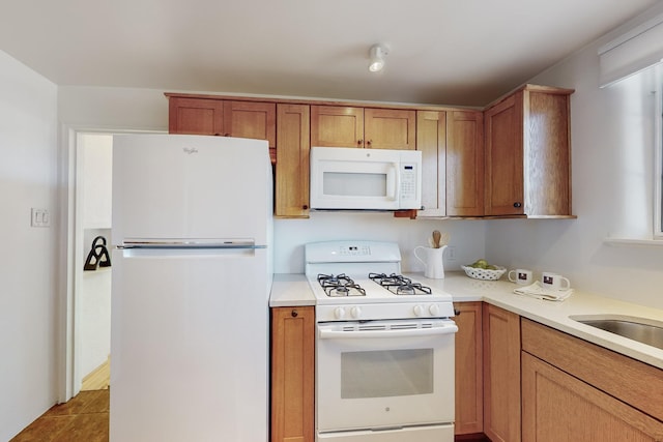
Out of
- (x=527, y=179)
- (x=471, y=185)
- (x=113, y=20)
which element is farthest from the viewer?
(x=471, y=185)

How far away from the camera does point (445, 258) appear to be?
2492 mm

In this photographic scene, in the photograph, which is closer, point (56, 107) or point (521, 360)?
point (521, 360)

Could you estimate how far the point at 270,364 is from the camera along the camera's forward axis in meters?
1.59

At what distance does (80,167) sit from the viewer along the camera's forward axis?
2219 millimetres

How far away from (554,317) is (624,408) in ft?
1.22

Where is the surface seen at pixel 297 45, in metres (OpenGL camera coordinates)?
(-0.19, 1.00, -1.67)

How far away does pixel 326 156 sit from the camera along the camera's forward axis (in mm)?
1902

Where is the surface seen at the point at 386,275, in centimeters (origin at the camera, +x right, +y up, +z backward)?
(41, -40, -217)

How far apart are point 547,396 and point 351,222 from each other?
1534 millimetres

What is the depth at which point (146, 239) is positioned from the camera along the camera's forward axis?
137 centimetres

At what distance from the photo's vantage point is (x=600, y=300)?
1.55 m

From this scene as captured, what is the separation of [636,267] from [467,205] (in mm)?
928

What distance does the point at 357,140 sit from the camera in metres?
2.03

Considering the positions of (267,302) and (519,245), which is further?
(519,245)

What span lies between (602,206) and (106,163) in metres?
3.99

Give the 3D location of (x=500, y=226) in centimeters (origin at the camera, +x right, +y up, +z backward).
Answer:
(135, -4, -235)

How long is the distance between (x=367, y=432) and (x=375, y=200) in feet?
4.36

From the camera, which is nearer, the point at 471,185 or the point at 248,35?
the point at 248,35

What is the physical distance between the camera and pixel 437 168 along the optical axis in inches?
83.7

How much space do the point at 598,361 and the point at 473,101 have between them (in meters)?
2.06

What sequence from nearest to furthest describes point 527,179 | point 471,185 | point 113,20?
point 113,20 → point 527,179 → point 471,185

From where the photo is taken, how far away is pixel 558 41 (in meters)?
1.65
